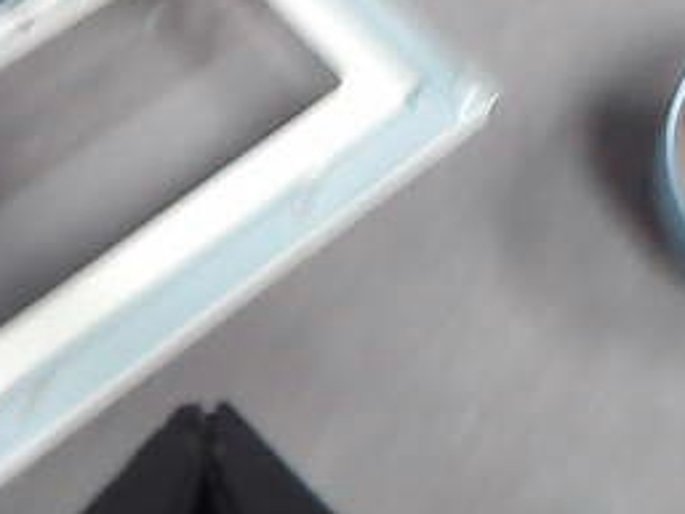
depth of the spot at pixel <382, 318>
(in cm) The distance between the lens and the spot at pixel <382, 318> is 47.8 centimeters.
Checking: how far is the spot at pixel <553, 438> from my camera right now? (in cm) The spot at pixel <553, 438> sits 47.3 centimeters from the camera.
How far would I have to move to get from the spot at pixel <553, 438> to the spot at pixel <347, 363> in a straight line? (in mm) Straight-line distance, the spot at pixel <553, 438> to the spot at pixel <347, 363>: 81 millimeters.
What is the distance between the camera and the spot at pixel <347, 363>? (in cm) The spot at pixel <347, 363> sits 46.9 centimeters from the camera.
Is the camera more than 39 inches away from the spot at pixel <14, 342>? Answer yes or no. no
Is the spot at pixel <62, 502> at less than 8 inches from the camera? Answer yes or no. no
